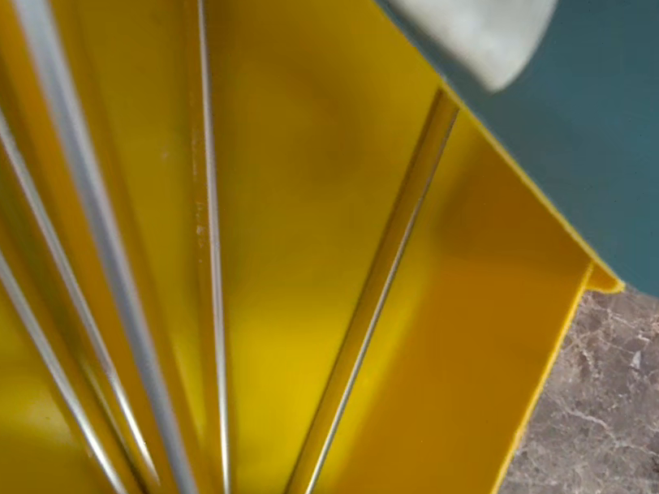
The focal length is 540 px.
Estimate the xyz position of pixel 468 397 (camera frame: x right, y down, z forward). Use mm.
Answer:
(37, 38, 141)

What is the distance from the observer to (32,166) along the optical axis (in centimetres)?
13.4

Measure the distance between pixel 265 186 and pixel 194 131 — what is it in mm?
23

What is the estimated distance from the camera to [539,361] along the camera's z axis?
0.421 feet

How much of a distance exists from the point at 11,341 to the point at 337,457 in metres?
0.091

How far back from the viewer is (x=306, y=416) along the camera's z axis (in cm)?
16.8

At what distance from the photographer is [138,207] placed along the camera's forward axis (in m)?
0.144

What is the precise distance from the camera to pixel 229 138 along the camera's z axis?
0.499 feet

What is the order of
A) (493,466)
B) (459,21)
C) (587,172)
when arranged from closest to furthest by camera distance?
1. (459,21)
2. (587,172)
3. (493,466)

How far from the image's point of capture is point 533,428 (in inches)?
8.75

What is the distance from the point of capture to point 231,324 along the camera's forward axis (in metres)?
0.157

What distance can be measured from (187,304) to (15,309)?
0.123ft

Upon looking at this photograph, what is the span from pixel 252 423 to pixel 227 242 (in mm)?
50

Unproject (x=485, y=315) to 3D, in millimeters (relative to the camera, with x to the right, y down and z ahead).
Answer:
(44, 18, 150)

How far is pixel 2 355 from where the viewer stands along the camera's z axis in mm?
135

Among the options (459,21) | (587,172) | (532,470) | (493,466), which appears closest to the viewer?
(459,21)

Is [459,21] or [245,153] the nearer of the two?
[459,21]

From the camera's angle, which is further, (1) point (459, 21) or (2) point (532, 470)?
(2) point (532, 470)

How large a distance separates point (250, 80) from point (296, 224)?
39 millimetres

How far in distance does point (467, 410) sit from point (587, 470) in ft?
0.477

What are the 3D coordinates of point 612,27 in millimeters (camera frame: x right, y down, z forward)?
(34, -25, 62)

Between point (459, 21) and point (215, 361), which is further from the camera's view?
point (215, 361)

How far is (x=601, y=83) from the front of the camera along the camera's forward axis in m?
0.070
